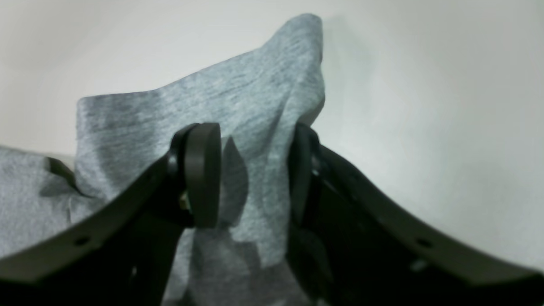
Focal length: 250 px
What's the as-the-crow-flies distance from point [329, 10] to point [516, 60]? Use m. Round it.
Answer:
Approximately 0.07 metres.
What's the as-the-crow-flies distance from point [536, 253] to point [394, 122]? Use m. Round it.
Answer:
Approximately 0.06 metres.
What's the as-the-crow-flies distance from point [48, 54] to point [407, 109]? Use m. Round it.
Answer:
Approximately 0.23 metres.
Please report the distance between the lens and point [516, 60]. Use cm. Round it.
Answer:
Close to 9 centimetres.
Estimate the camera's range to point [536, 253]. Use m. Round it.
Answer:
0.08 metres.
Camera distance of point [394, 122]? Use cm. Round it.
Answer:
10 centimetres, roughly.
